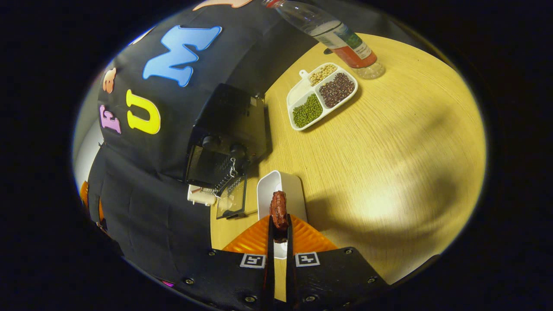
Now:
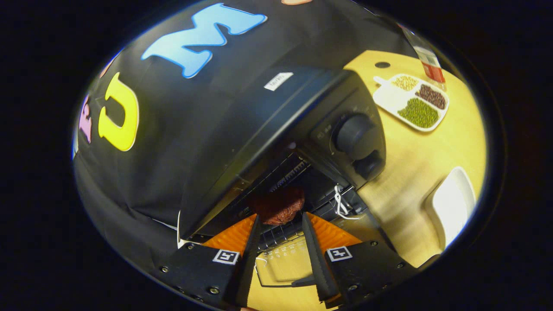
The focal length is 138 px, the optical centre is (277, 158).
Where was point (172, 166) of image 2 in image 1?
[187, 139]
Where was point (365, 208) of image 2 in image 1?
[245, 172]
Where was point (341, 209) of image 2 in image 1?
[231, 171]
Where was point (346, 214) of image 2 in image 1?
[236, 172]
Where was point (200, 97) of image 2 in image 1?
[194, 99]
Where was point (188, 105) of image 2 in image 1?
[188, 104]
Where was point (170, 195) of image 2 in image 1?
[187, 157]
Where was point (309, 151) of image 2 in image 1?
[201, 145]
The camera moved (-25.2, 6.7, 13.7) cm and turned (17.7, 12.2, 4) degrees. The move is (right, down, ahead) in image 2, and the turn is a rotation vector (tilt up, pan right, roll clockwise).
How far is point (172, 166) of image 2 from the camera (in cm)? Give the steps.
Same point in image 1: (187, 139)
Lens distortion: too large to triangulate
Depth by eye ≈ 38.0 cm
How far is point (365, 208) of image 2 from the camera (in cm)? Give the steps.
Same point in image 1: (245, 172)
Lens distortion: too large to triangulate
Depth by eye ≈ 14.3 cm
